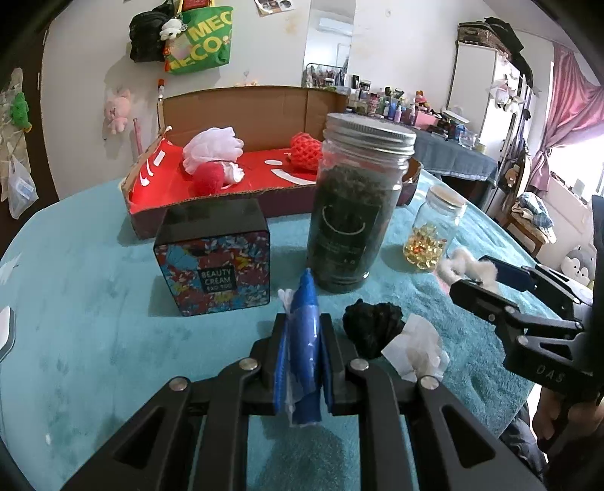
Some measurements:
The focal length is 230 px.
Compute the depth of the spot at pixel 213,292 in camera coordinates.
14.5cm.
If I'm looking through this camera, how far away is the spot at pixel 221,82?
94.3cm.
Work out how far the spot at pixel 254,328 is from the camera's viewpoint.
15.3cm.
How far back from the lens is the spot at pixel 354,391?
6.9cm.
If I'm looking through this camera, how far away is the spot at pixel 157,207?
18.4cm.
